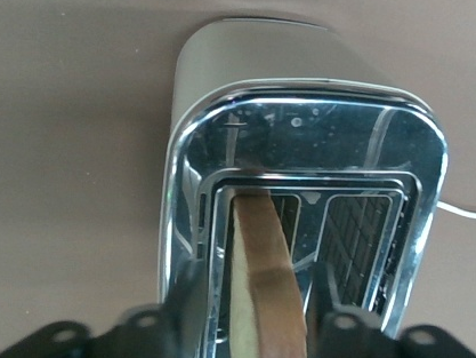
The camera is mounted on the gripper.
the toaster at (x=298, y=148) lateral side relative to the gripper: right
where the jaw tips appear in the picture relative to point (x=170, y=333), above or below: above
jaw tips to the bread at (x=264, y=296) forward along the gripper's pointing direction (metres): 0.013
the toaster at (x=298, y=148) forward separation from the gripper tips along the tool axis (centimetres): 5.9
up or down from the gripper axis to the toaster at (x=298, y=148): up
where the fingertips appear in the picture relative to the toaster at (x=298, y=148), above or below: below
